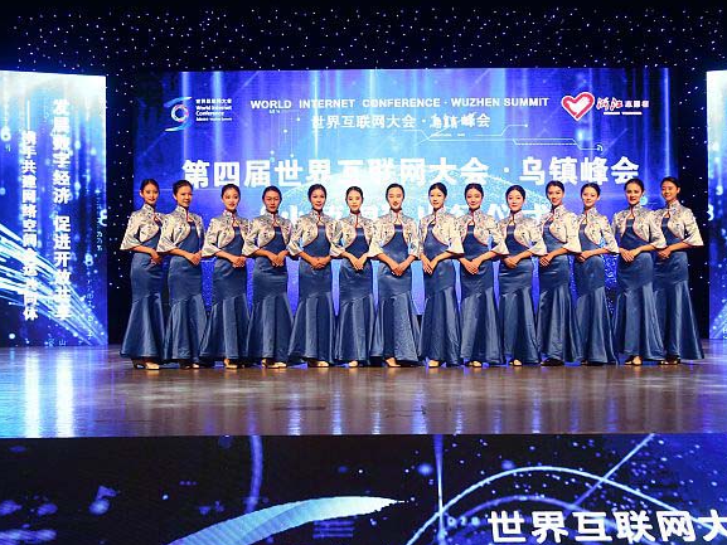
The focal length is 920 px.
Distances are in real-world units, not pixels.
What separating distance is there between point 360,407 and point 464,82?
5.61 metres

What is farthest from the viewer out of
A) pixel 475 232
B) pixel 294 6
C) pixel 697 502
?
pixel 294 6

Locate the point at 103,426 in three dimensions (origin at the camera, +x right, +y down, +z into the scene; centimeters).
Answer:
(-100, 60, 360)

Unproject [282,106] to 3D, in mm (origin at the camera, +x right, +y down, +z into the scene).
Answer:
(-792, -1638, 9234)

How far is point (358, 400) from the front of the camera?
4.51 metres

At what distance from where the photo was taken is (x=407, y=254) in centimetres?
715

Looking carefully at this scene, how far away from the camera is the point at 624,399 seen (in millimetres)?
4403

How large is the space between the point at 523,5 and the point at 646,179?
2.07 meters

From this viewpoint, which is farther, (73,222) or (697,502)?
(73,222)

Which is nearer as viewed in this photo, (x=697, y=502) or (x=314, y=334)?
(x=697, y=502)

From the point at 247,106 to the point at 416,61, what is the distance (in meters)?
1.73

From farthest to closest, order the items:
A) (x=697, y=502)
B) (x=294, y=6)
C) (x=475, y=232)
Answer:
(x=294, y=6)
(x=475, y=232)
(x=697, y=502)

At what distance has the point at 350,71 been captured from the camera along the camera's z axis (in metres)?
9.22

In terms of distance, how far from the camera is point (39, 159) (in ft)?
32.0

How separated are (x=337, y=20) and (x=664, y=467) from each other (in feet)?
23.5

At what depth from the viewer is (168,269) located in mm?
7070

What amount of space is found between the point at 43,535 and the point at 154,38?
7.45 metres

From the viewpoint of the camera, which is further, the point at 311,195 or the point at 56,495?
the point at 311,195

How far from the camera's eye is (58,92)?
32.0 feet

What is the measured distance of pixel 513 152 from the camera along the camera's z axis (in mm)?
9076

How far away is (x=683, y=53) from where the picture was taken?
910 centimetres

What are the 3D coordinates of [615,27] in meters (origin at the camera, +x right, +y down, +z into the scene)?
(2.46, -2.39, 9.02)

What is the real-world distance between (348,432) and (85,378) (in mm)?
3195
